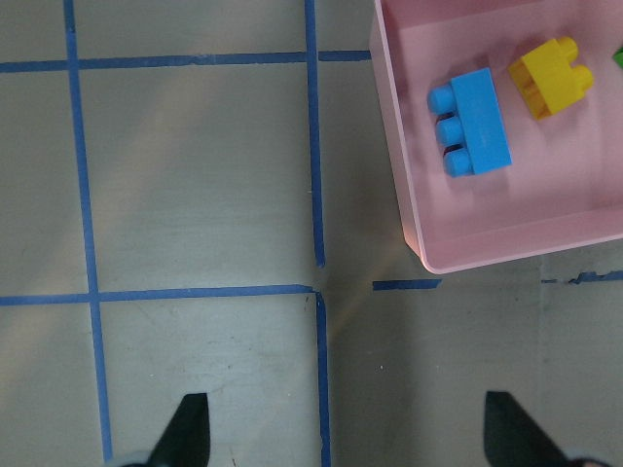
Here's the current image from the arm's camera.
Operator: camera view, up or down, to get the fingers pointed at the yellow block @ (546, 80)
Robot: Up.
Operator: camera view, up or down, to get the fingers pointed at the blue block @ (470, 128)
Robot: Up.
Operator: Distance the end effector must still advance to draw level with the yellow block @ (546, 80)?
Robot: 29.1 centimetres.
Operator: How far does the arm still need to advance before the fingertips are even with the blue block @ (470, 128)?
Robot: 29.0 centimetres.
